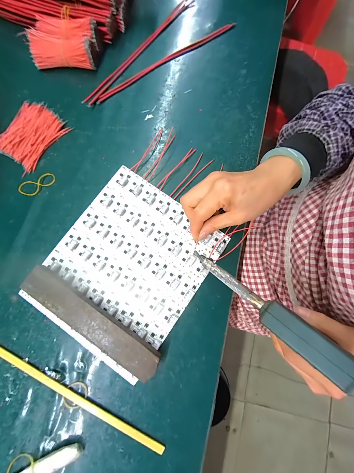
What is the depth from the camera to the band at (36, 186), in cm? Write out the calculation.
Edges: (18, 192), (55, 178)
True size parallel to the image plane ≈ 6.2 cm
Size in the image = √((55 − 18)² + (192 − 178)²) = 40 px
Focal length ≈ 190 px
Distance = focal length × true size ÷ size in the image = 190 × 6.2 ÷ 40 = 29.4 cm
